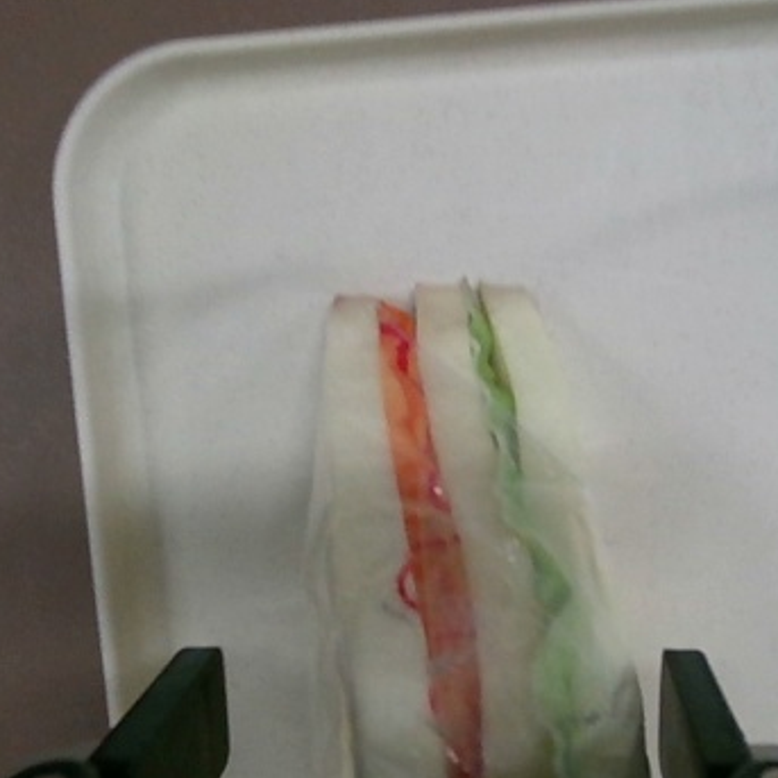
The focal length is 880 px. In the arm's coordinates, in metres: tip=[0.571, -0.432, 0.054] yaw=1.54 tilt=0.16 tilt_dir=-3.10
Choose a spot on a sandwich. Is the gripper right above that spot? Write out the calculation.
Sandwich: pixel (475, 613)
Spot straight below the gripper: (449, 677)
Offset right in the picture ~ 0.007 m
Offset up in the picture ~ 0.015 m
Picture right, in the arm's axes = (cos(yaw), sin(yaw)) = (cos(1.54), sin(1.54)) = (0.031, 1.000)
Picture up, in the arm's axes = (-sin(yaw), cos(yaw)) = (-1.000, 0.031)
Move = offset right * picture right + offset up * picture up = 0.007 * (0.031, 1.000) + 0.015 * (-1.000, 0.031) = (-0.015, 0.007) m
New position = tip + move = (0.571, -0.432) + (-0.015, 0.007) = (0.556, -0.425) m
Distance to move = sqrt((-0.015)**2 + 0.007**2) = 0.017 m
Lined up (within 0.02 m)? 0.017 < 0.02, so yes
